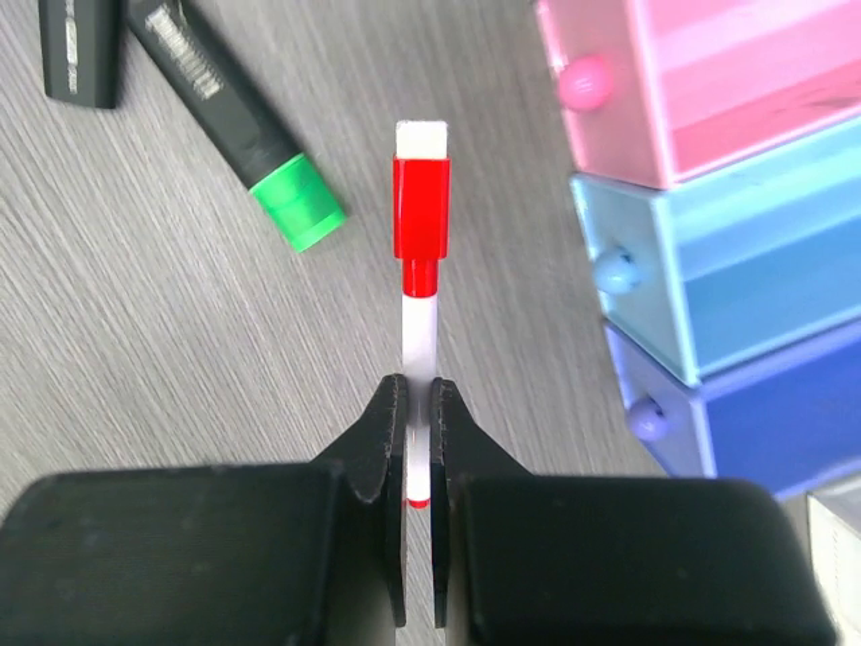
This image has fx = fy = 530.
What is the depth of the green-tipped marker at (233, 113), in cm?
20.7
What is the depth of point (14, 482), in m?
0.26
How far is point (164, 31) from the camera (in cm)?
18.9
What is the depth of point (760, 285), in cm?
26.4
